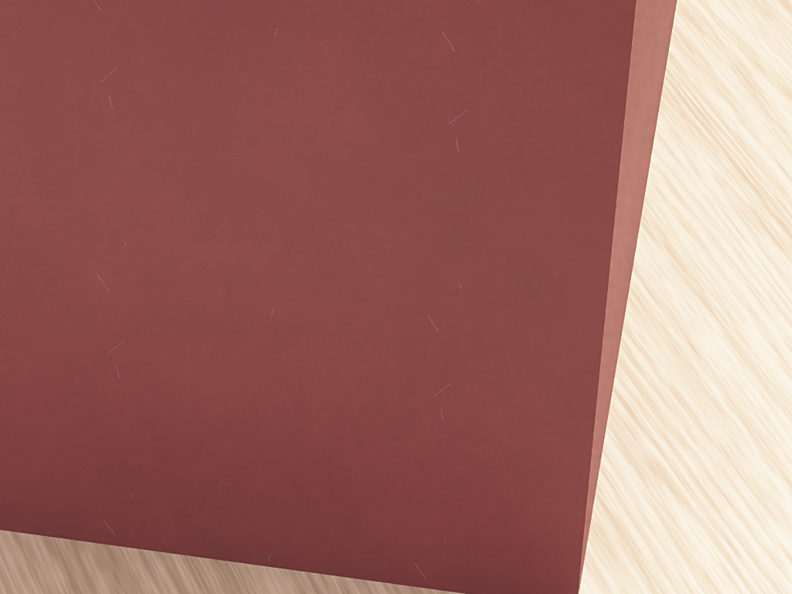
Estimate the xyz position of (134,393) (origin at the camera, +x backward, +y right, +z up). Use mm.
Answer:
(-662, -55, -20)

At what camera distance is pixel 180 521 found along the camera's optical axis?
0.683 meters

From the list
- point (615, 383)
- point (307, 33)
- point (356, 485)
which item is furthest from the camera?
point (615, 383)

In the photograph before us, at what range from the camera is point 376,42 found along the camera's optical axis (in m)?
0.597

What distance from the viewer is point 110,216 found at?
633mm

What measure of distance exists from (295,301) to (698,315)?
0.154m

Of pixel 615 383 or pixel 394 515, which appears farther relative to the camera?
pixel 615 383

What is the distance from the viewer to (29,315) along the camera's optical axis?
0.653 meters

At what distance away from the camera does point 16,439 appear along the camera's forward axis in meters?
0.676

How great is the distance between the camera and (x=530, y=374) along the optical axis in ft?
2.104

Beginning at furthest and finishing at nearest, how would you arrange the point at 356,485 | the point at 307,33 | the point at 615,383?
the point at 615,383, the point at 356,485, the point at 307,33

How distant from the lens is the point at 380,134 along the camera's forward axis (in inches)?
24.02

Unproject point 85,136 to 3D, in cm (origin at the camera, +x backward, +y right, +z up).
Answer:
(-62.2, -6.2, 3.2)

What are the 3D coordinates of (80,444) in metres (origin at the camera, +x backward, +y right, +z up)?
(-0.673, -0.068, -0.032)

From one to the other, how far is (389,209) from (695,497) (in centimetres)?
12.9

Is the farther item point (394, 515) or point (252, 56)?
point (394, 515)

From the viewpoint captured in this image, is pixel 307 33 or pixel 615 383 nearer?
pixel 307 33

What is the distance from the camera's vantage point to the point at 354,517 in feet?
2.211

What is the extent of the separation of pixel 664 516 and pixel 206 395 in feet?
0.374

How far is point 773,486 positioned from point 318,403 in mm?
119

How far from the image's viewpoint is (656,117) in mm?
811

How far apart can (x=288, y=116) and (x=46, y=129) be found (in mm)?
50

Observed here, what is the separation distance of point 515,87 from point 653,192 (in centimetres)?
20.7
